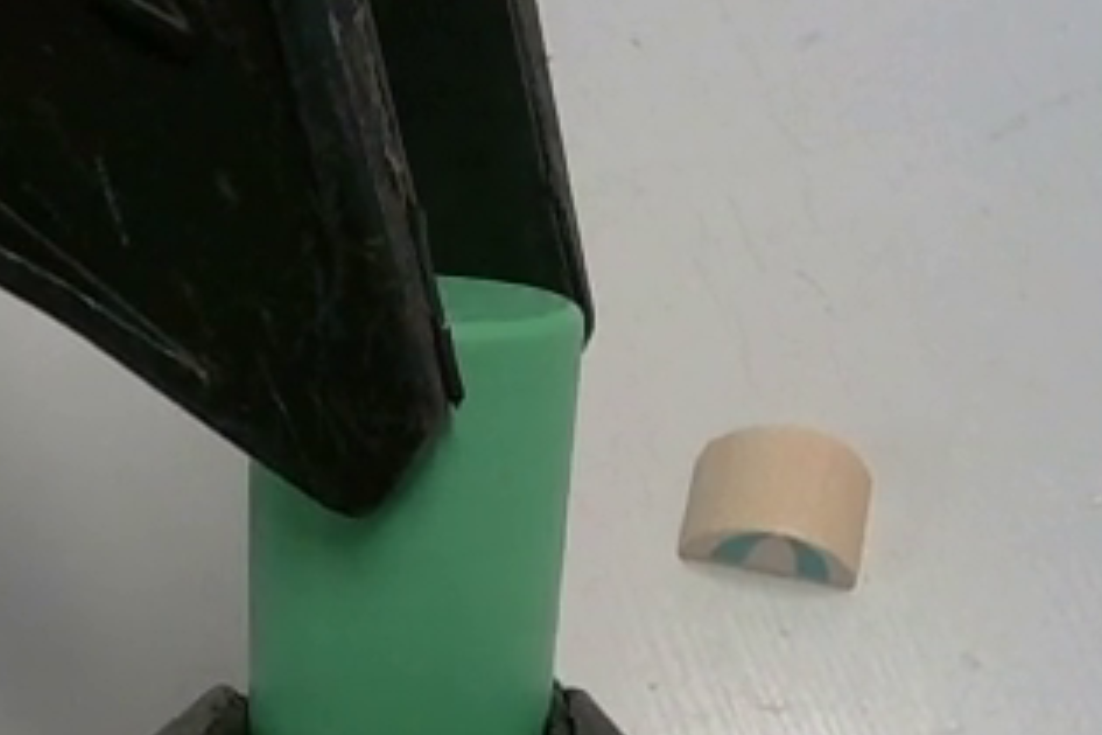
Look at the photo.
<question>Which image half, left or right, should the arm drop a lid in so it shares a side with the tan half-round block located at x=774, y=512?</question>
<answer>right</answer>
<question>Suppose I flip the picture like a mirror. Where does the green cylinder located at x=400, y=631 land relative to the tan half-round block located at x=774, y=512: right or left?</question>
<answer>right</answer>
